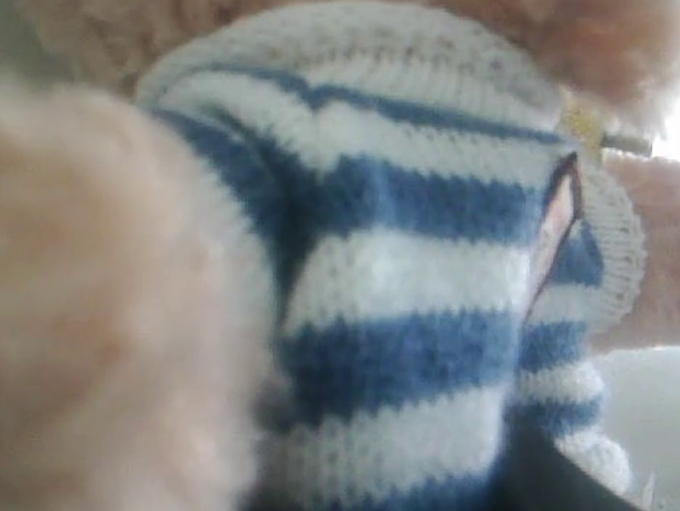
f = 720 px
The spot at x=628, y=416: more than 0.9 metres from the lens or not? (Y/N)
N.
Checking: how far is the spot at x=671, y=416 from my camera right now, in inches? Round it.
The camera is 22 inches from the spot at x=671, y=416.
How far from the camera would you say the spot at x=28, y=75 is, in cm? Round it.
Estimated at 18 centimetres.
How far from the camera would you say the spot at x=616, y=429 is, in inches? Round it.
18 inches.
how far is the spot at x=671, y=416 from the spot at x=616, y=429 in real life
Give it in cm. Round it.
Roughly 12 centimetres.
